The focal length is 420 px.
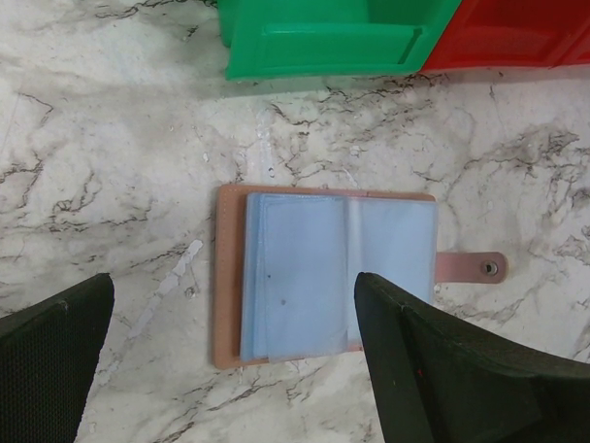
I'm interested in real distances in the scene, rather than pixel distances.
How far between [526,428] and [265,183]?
0.198m

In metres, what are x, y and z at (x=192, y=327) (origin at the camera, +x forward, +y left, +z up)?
(0.230, 0.057, -0.059)

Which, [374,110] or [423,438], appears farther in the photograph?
[374,110]

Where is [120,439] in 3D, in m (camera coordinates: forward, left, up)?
(0.214, 0.093, -0.117)

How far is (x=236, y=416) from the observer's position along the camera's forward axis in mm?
245

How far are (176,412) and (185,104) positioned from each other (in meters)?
0.170

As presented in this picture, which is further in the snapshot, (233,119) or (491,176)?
(491,176)

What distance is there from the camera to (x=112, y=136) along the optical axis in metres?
0.205

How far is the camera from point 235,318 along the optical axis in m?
0.237

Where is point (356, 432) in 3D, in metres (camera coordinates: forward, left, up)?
(0.287, -0.041, -0.144)

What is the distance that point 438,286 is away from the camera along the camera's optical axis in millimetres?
315

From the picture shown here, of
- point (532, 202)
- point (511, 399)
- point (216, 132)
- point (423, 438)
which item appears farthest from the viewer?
point (532, 202)

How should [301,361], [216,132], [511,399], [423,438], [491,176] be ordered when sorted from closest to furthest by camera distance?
[511,399] < [423,438] < [216,132] < [301,361] < [491,176]

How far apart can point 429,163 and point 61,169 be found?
0.770 feet

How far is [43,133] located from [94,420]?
0.484 feet

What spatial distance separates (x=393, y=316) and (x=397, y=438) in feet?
0.105

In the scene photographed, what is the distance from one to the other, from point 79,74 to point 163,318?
0.131 metres

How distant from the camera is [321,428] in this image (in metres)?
0.273

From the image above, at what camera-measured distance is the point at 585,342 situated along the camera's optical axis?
0.404 metres

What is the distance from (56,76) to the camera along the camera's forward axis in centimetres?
19.2

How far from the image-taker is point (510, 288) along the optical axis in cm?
35.2

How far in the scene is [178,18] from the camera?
0.218 metres

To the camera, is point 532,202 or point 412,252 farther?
point 532,202
